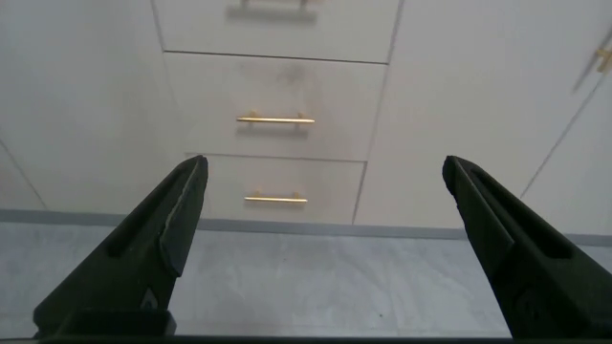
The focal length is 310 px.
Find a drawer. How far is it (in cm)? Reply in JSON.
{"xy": [226, 86], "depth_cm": 57.7}
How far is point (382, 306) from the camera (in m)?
0.753
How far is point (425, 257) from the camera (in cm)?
85.8
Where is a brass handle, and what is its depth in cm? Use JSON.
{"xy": [260, 199], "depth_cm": 72.9}
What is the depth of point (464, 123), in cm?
61.5
